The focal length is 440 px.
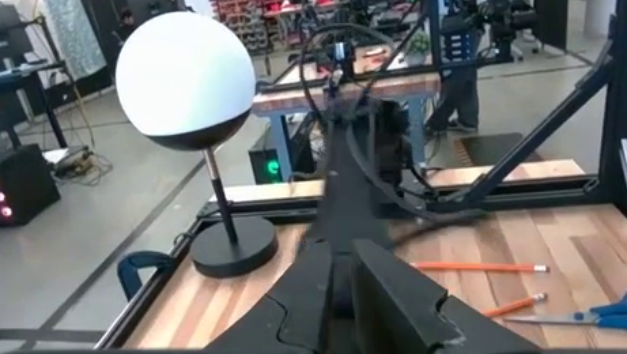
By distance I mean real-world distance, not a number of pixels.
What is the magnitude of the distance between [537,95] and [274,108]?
116.40 inches

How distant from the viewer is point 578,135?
9.472 feet

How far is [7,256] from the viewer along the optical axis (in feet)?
9.399

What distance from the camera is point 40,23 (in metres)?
4.062

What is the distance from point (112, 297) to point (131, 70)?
1981 mm

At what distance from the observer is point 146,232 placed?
2864mm

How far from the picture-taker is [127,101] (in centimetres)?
62.1

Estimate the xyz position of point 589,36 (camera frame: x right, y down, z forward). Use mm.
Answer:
(3048, -1555, 4888)

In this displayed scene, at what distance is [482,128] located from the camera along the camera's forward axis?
3.390 metres

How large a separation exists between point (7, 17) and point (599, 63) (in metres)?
4.628

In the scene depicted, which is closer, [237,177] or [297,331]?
[297,331]

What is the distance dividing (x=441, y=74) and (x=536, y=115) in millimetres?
2061

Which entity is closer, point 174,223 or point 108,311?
point 108,311

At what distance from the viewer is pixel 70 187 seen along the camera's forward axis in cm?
385.8

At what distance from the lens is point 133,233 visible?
2.873 m

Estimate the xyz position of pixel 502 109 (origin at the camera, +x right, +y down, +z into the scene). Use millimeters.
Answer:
(1579, -563, 3703)

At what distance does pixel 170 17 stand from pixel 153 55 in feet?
0.218

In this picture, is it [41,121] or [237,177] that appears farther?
[41,121]

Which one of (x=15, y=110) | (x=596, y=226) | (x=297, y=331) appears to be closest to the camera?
(x=297, y=331)

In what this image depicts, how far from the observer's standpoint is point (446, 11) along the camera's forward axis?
2152 mm

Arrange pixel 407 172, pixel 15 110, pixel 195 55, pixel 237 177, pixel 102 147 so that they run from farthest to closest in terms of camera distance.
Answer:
pixel 102 147
pixel 15 110
pixel 237 177
pixel 407 172
pixel 195 55

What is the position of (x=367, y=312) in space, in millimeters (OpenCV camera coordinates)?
(11, 27, 89)

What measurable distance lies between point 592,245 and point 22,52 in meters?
4.705
